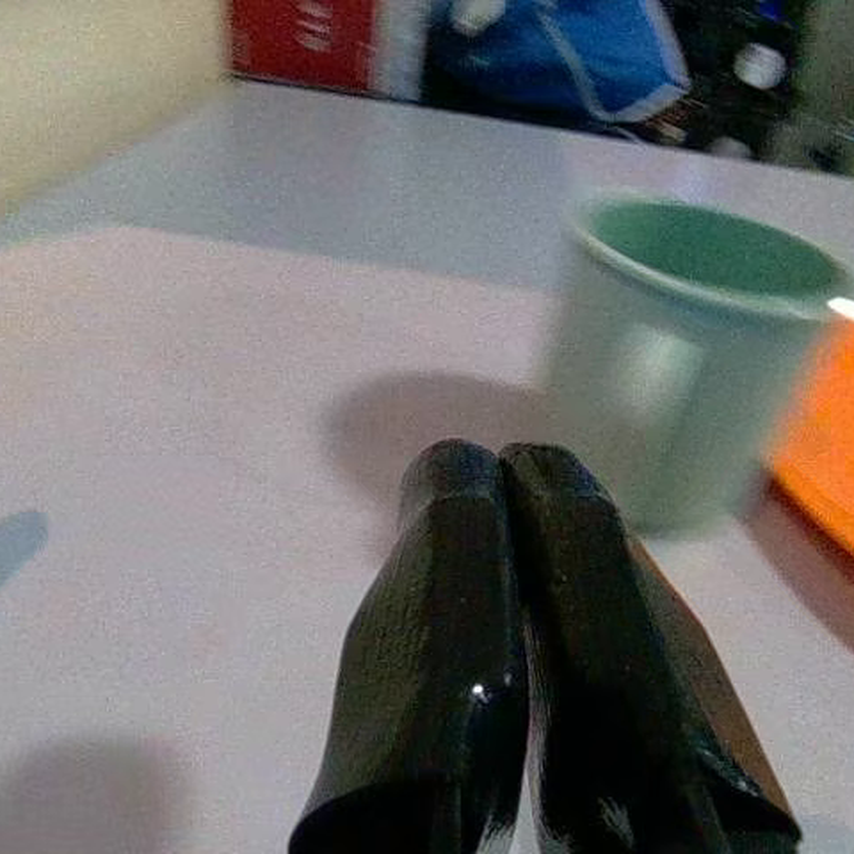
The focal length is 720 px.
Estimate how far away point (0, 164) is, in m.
0.405
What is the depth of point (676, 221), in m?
0.235
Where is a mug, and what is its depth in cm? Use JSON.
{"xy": [692, 319], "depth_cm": 17.6}
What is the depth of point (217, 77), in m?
0.701
